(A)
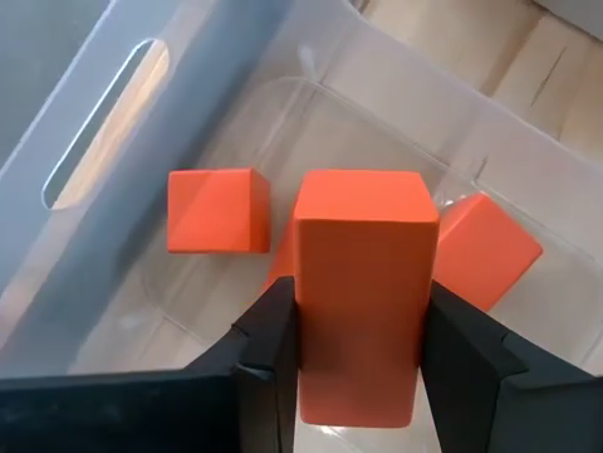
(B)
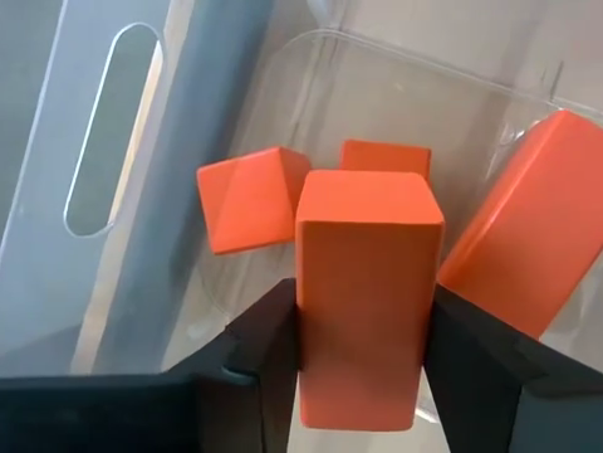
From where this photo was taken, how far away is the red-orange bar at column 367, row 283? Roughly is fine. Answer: The camera is 8 cm from the red-orange bar at column 367, row 283.
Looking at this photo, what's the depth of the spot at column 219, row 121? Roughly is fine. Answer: 15 cm or so.
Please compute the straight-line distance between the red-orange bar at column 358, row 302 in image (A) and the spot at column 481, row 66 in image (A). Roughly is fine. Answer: About 13 cm apart.
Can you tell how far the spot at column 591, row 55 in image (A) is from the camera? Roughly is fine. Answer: Its depth is about 16 cm.
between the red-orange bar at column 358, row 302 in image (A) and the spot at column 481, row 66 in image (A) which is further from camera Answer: The spot at column 481, row 66 in image (A) sits farther back.
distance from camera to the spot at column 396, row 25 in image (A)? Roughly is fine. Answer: Approximately 17 cm.
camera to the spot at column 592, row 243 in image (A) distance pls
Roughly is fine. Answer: The depth is 16 cm.
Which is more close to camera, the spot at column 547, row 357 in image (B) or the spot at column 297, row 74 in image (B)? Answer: The spot at column 547, row 357 in image (B).
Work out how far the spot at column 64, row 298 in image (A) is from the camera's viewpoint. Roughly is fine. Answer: I'd say 16 cm.
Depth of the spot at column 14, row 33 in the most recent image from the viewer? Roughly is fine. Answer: 19 cm from the camera.
